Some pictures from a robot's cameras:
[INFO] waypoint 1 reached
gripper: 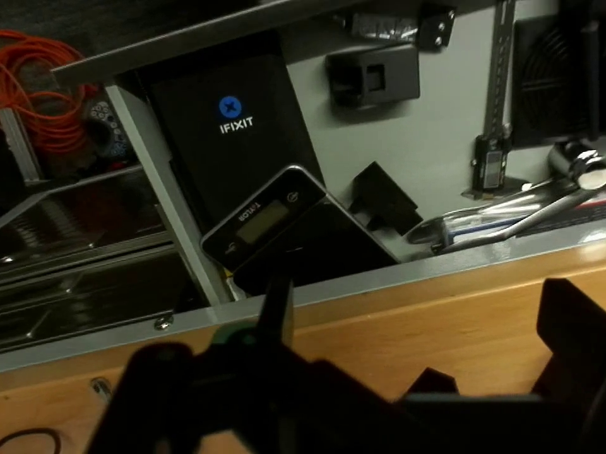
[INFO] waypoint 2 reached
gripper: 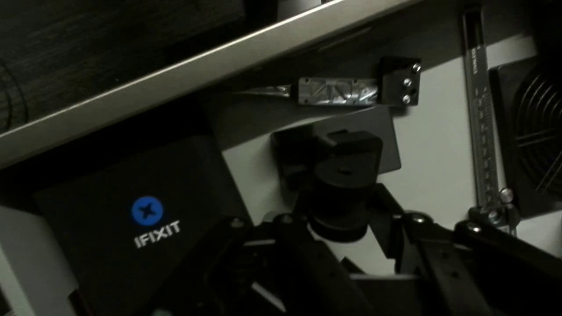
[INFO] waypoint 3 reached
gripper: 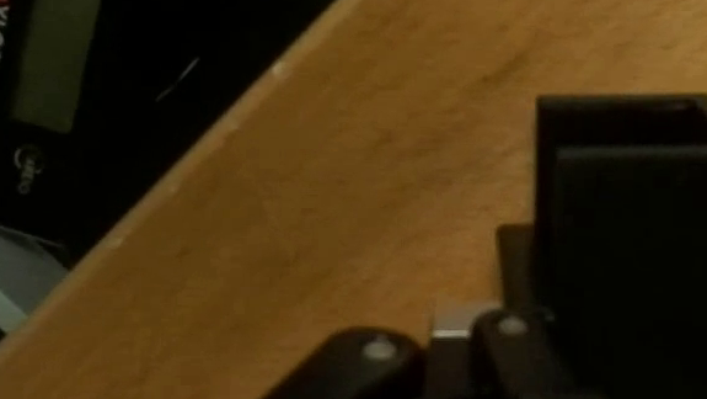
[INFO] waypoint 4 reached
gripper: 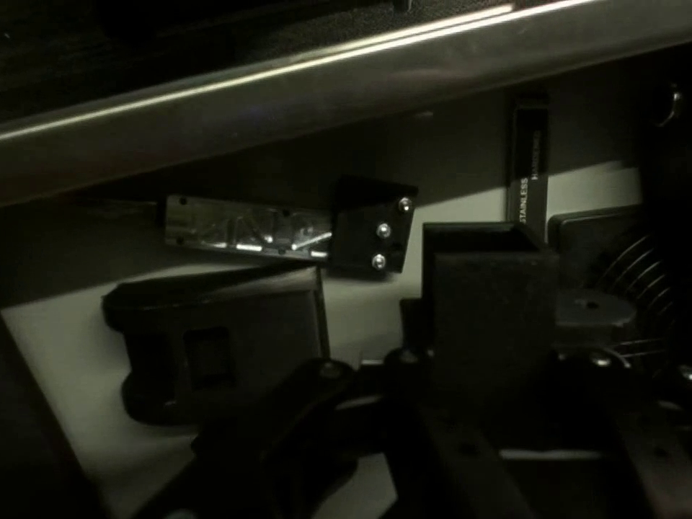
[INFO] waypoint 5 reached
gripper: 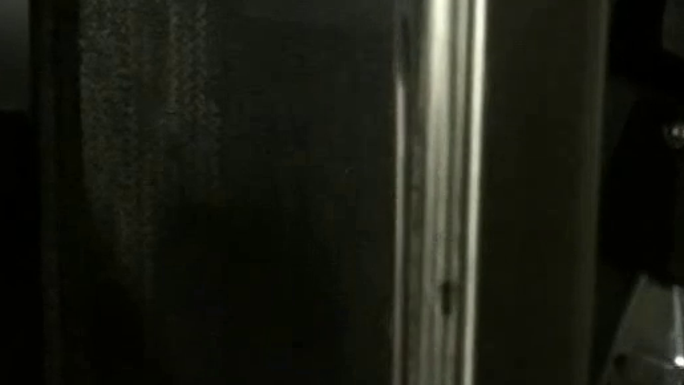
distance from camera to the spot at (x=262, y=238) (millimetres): 1010
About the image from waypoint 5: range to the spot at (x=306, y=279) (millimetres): 1017
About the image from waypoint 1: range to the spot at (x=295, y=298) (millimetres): 470
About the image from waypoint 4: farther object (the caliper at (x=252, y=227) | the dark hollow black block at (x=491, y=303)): caliper
